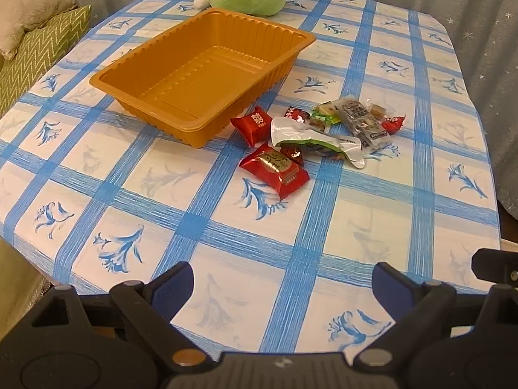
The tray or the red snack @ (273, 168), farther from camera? the tray
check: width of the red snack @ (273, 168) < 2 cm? no
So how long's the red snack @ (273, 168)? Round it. 6 cm
